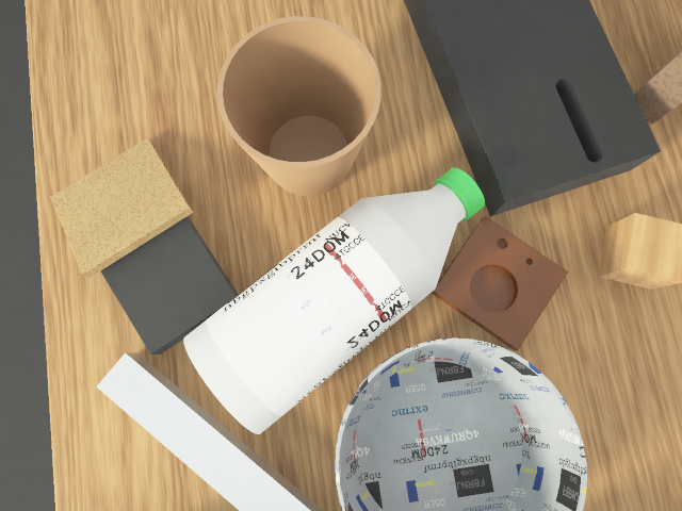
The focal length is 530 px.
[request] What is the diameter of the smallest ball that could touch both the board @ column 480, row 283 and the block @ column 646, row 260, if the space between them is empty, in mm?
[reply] approximately 23 millimeters
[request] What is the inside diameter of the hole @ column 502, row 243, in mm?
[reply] approximately 7 millimeters
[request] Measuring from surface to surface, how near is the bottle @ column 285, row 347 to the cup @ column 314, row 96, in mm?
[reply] approximately 19 millimeters
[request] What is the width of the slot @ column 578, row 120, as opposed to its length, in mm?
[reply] approximately 10 millimeters
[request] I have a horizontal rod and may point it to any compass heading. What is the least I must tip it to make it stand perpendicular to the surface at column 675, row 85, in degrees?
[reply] approximately 0°
